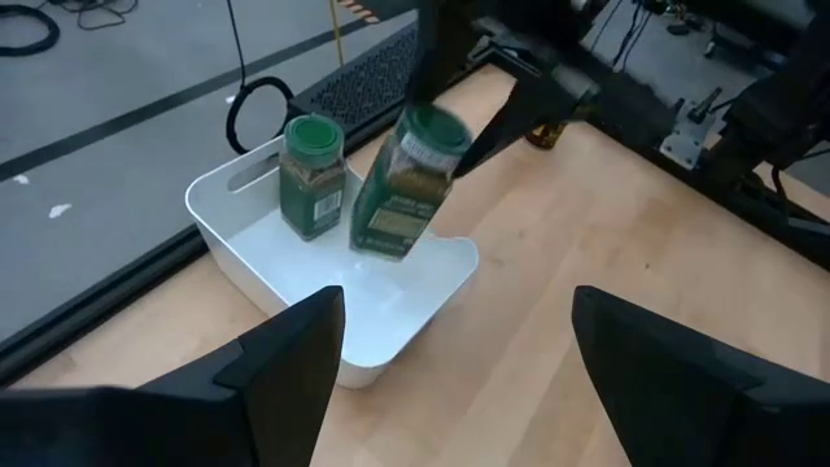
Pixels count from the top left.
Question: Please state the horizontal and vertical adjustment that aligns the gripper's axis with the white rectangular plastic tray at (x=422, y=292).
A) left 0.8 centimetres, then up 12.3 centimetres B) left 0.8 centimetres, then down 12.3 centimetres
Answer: B

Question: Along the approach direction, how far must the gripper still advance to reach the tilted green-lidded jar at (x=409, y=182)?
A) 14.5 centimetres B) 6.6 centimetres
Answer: A

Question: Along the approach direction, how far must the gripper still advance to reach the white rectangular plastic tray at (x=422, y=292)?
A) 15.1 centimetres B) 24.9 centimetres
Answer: B

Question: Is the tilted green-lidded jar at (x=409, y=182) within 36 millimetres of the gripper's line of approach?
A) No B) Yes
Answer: B

